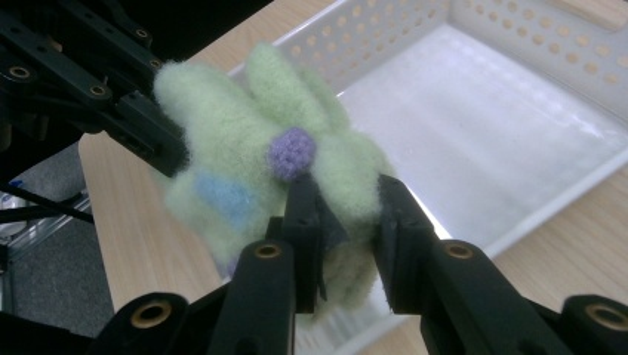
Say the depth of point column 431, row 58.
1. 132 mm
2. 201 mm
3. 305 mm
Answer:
3
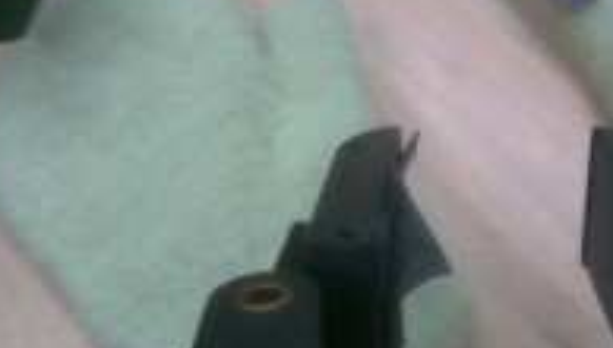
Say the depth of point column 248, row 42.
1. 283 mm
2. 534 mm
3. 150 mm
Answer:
3
